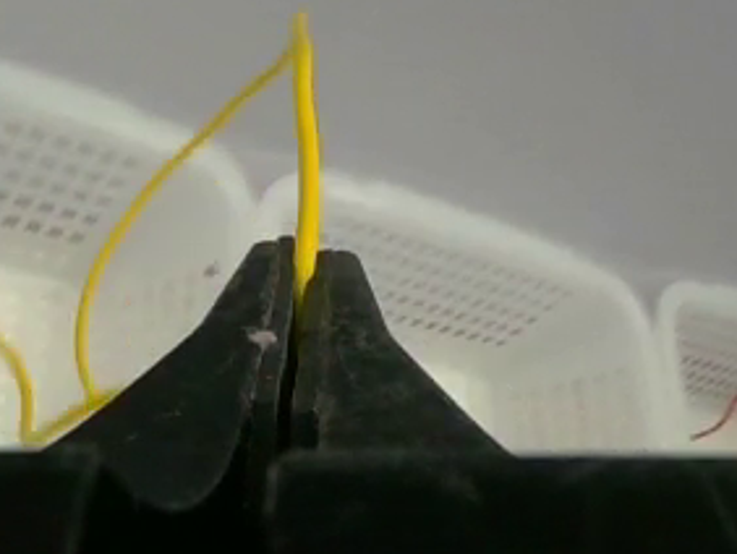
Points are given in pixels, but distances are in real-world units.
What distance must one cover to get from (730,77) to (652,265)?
19.7cm

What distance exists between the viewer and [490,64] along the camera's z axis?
1.307 feet

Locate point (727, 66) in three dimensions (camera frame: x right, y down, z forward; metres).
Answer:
(0.144, -0.085, 0.405)

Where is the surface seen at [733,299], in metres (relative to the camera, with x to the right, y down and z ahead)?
(0.223, 0.012, 0.635)

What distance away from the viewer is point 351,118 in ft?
1.424

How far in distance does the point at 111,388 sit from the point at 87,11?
0.176 meters

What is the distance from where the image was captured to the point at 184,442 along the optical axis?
8.0cm

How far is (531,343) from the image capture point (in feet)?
1.983

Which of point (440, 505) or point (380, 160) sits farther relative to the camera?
point (380, 160)

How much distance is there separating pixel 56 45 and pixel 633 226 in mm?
312

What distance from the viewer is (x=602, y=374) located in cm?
58.6

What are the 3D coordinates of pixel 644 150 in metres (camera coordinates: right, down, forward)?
(0.126, -0.059, 0.466)

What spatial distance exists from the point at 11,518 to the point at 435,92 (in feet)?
1.296

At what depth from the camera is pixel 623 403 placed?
0.576 metres

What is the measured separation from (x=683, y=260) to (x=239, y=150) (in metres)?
0.280

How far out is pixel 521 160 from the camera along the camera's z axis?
1.555 ft

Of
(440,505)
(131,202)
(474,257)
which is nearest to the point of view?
(440,505)

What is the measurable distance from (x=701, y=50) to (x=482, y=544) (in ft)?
1.294

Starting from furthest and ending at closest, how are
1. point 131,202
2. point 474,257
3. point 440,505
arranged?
1. point 474,257
2. point 131,202
3. point 440,505

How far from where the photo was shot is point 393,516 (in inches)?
1.34

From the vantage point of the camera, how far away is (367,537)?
0.110ft

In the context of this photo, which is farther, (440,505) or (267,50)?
(267,50)
